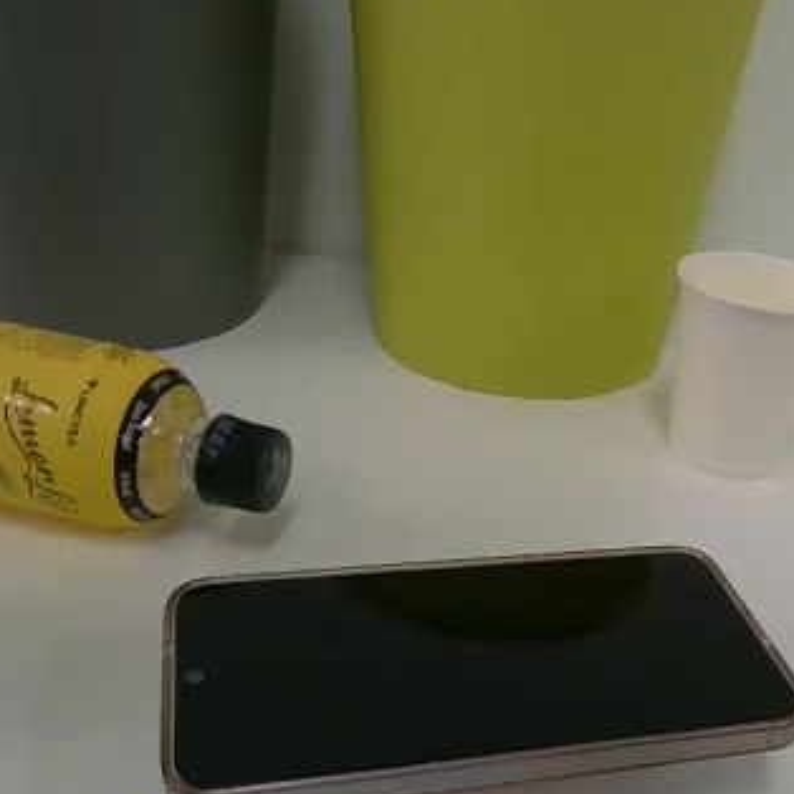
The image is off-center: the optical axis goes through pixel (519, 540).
Q: Give the position of the yellow-labelled bottle in the camera frame (x right, y down, z forward), in centimetres.
A: (-14.6, -3.0, 32.1)
Q: so where's the phone relative to the camera? x, y, z please, in centimetres, axes x right, y down, z forward.
A: (-1.0, 3.4, 25.8)
